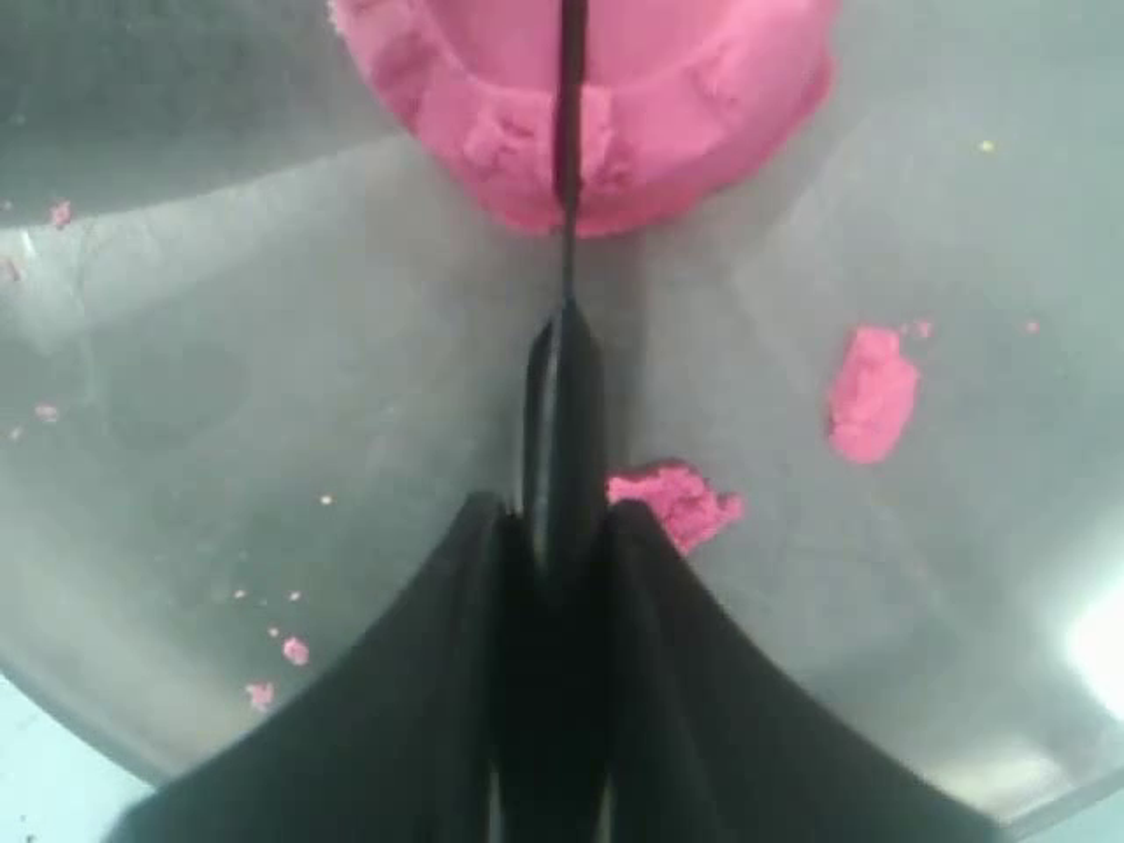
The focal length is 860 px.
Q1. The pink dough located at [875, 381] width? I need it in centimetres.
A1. 1.3 centimetres

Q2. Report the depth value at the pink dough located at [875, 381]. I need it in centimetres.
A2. 13.5 centimetres

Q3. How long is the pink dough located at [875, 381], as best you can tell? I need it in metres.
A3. 0.021 metres

